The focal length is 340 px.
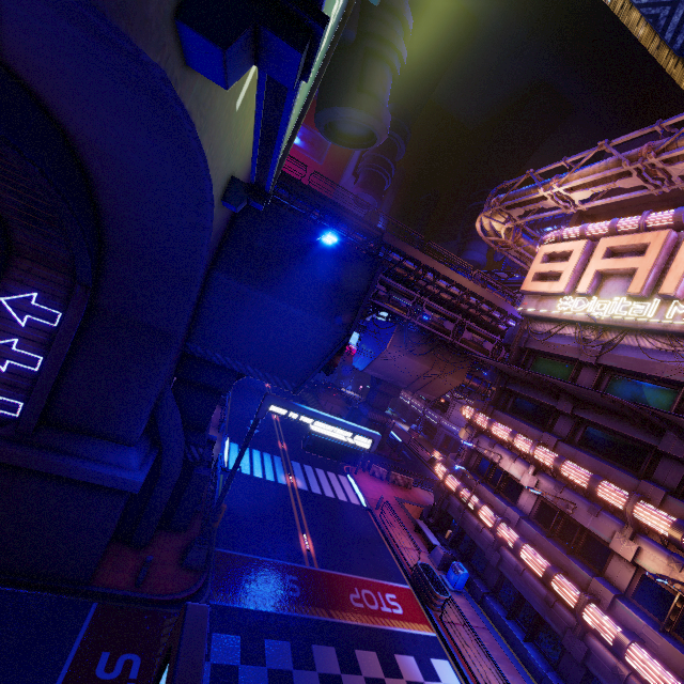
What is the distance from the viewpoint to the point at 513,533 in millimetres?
17953

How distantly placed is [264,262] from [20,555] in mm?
11345

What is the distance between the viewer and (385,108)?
11.1 m

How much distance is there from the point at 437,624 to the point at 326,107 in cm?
2191

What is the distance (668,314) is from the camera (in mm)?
15289

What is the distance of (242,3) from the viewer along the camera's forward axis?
2287 millimetres

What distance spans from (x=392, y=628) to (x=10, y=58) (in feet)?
65.7

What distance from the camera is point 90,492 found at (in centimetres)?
1039

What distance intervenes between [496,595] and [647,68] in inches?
3570

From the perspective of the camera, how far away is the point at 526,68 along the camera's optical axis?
205ft

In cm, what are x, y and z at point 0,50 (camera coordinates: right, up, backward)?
(-385, 328, -386)

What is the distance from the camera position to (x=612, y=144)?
717 inches

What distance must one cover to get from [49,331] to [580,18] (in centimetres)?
8653

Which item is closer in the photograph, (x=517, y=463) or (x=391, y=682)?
(x=391, y=682)

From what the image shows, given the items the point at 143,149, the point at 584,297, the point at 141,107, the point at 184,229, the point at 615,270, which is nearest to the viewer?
the point at 141,107

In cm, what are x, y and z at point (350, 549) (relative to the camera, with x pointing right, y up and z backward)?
(44, -1148, -1889)

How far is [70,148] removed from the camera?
6102mm

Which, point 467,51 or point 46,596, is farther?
point 467,51

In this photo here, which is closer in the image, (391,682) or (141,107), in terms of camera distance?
(141,107)

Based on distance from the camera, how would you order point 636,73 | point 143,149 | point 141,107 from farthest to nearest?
point 636,73
point 143,149
point 141,107

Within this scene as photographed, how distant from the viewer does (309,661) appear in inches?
465

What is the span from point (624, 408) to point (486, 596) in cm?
1249

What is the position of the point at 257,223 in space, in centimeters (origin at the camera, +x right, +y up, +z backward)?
(-264, 366, -1061)
